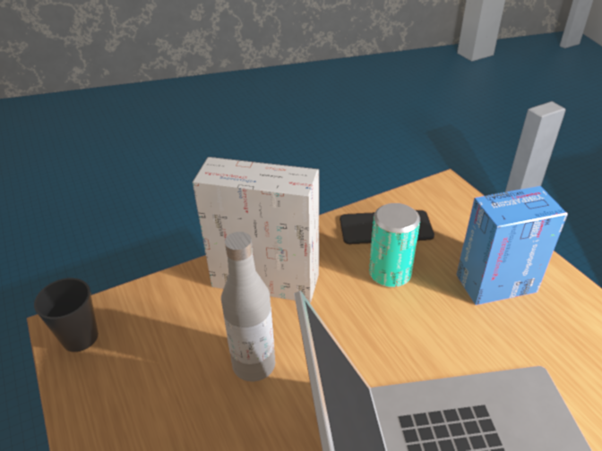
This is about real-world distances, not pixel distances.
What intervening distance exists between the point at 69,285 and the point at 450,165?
83.78 inches

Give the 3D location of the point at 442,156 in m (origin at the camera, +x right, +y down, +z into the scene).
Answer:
(0.667, -0.329, 2.676)

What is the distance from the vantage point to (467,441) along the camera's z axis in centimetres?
67.2

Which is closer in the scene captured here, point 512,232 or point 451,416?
point 451,416

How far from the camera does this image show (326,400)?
506mm

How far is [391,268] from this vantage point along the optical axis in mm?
846

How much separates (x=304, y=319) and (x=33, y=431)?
143.8 centimetres

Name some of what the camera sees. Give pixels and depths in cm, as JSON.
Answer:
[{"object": "bottle", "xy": [247, 312], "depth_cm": 66.2}, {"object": "box", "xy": [265, 216], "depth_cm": 76.0}, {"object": "can", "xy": [393, 244], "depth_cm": 81.4}]

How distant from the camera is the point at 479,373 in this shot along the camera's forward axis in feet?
2.441

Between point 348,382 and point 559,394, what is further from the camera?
point 559,394

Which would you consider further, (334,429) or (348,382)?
(348,382)

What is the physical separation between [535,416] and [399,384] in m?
0.165

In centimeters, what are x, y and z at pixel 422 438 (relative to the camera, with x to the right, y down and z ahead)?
(14.5, 25.5, 67.6)

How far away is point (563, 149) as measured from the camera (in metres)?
2.692

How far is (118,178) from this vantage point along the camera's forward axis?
2.598 m

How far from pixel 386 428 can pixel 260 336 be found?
19.0cm

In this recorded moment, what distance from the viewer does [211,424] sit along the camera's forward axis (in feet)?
2.319

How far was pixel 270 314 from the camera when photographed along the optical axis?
69.8 centimetres
